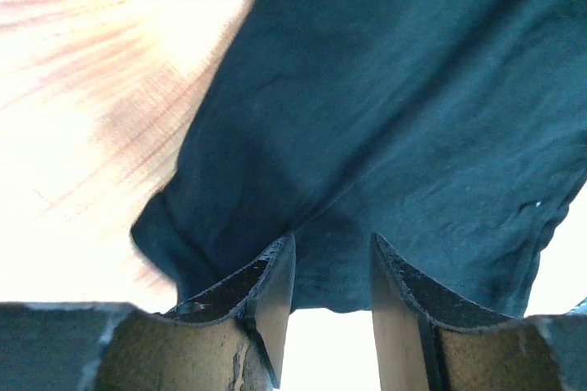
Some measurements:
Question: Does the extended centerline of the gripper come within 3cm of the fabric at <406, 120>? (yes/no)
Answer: no

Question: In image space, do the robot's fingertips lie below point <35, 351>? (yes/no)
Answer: No.

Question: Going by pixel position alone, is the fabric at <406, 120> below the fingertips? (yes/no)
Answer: No.

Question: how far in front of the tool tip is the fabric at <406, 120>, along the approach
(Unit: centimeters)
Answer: 3.2cm ahead.

